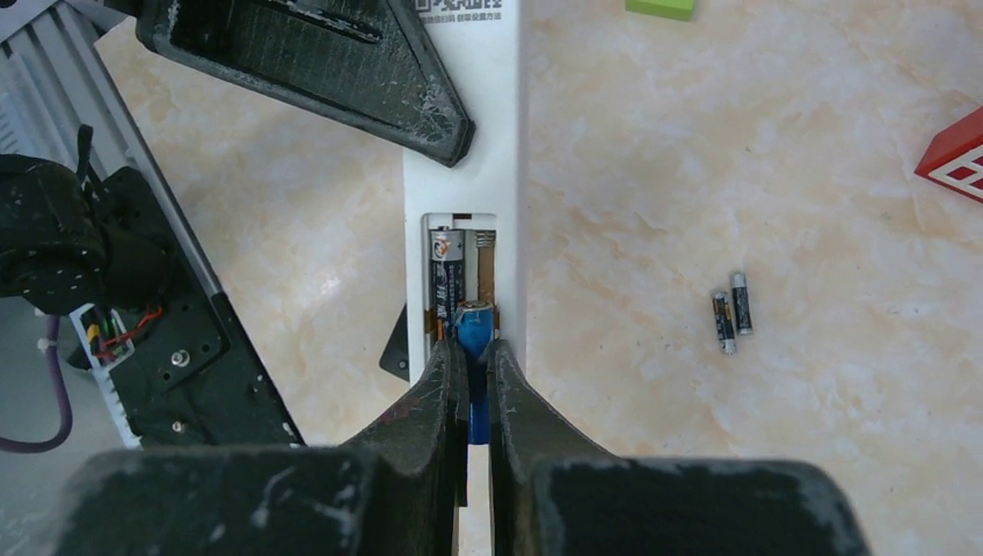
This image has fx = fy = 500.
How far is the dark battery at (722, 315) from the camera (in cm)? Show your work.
Real size ≈ 4.3 cm
Edges: (719, 291), (729, 354)
Size in pixels = √((729 − 719)² + (354 − 291)²) = 64 px
Distance from the camera = focal length × real size ÷ size in pixels = 500 × 4.3 ÷ 64 = 33.6 cm
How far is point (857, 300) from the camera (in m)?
0.34
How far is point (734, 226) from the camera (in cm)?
35.6
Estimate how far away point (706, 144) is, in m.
0.37
